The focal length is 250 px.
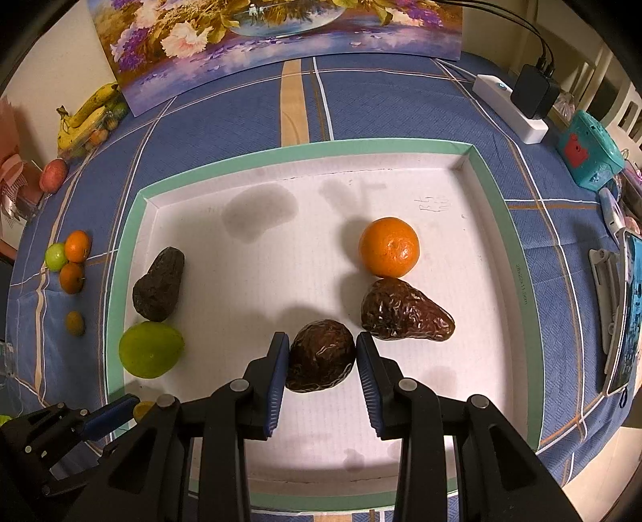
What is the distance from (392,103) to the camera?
0.660 feet

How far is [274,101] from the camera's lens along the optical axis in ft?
0.710

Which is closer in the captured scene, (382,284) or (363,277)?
(382,284)

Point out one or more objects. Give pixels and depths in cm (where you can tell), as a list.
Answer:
- teal toy (590,155)
- black adapter (536,94)
- white power strip (510,109)
- flower painting (277,40)
- blue-patterned phone case (629,310)
- blue checked cloth (225,117): 22.0 cm

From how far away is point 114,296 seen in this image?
0.461ft

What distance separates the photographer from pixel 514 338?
0.406 ft

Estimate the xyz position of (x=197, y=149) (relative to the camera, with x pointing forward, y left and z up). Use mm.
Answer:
(208, 127, 130)

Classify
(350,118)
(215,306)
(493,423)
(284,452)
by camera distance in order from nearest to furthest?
1. (493,423)
2. (284,452)
3. (215,306)
4. (350,118)

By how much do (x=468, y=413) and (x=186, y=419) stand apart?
0.093m

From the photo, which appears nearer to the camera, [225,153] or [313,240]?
[313,240]

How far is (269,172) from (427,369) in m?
0.178

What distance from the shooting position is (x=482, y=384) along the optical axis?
0.401 feet

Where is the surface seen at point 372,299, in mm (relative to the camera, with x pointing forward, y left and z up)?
(123, -27, -12)

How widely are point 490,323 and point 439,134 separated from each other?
0.172 meters

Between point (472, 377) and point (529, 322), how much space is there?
5.1cm

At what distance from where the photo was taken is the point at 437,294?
14.4 cm

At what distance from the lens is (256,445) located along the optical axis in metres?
0.126

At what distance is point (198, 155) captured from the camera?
20.5 centimetres
